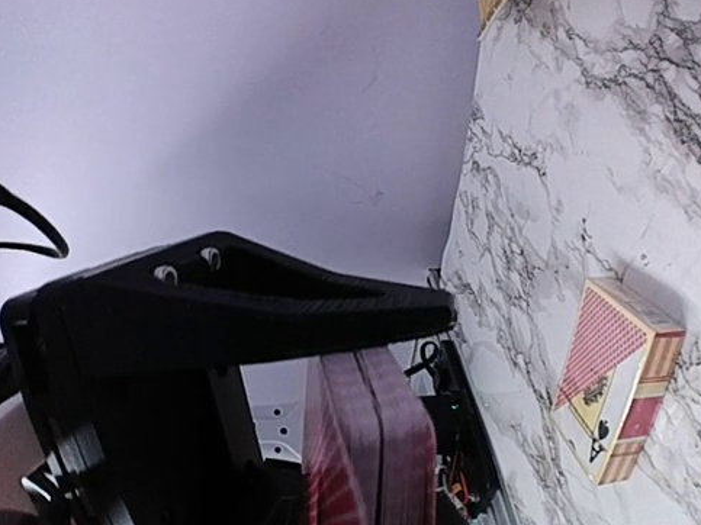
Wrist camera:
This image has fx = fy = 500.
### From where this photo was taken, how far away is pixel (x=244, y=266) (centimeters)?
It's roughly 13.2 cm from the lens.

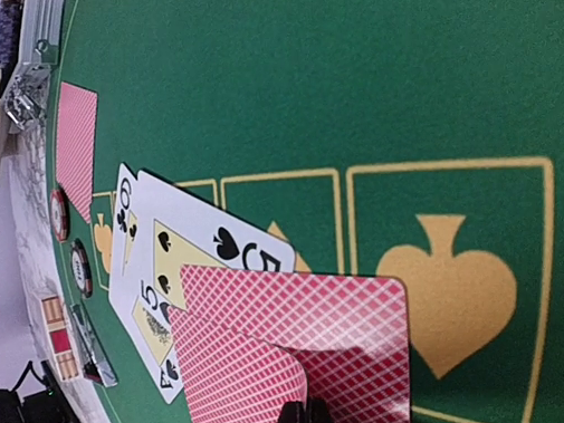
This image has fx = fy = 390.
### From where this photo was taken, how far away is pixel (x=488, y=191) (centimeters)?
It's roughly 6.1 cm from the lens.

